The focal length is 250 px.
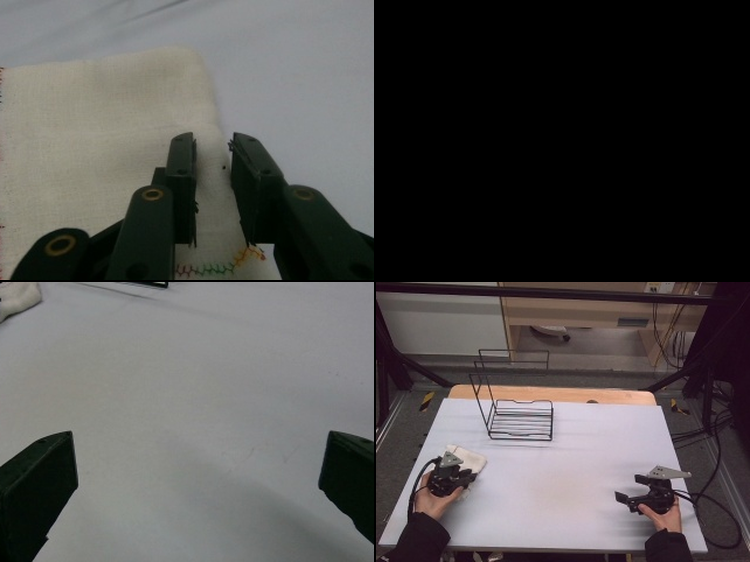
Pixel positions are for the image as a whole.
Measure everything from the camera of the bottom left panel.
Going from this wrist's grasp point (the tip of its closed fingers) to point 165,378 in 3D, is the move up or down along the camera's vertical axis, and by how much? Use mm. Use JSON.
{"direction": "up", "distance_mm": 42}

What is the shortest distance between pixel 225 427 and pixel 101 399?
108mm

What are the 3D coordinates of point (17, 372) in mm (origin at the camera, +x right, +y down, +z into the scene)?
(-185, -54, 267)

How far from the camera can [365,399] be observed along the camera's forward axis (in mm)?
156

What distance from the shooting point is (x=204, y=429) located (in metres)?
0.168

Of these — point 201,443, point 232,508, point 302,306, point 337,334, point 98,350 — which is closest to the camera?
point 232,508

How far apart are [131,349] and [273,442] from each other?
16.3cm

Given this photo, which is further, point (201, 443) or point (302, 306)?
point (302, 306)

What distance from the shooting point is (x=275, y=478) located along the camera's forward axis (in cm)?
13.8

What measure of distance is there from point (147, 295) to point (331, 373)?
23.3 cm

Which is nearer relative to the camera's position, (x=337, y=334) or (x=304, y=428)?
(x=304, y=428)

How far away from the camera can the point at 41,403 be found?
0.223 m

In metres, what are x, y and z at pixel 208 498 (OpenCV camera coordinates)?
(0.012, 0.042, 0.139)

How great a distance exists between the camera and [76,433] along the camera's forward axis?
0.624 ft

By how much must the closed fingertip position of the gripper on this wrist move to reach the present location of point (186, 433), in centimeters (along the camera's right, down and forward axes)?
(-0.3, 0.2, 5.6)

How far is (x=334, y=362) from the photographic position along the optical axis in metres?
0.179

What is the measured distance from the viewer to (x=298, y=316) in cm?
21.8

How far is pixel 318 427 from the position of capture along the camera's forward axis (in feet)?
0.496

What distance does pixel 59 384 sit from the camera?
0.235m

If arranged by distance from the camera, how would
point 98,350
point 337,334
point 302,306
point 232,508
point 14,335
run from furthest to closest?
point 14,335 > point 98,350 > point 302,306 > point 337,334 > point 232,508

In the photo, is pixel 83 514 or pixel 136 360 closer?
pixel 83 514

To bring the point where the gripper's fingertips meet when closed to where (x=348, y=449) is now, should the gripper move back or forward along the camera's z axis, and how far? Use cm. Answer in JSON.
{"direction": "back", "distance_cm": 3.3}

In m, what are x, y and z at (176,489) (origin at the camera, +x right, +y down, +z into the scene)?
(-0.007, 0.039, 0.147)

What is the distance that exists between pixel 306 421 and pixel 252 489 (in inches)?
2.15

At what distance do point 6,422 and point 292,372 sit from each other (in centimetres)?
24.1

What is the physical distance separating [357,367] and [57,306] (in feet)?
1.215

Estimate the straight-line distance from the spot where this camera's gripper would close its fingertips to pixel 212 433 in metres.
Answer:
0.053
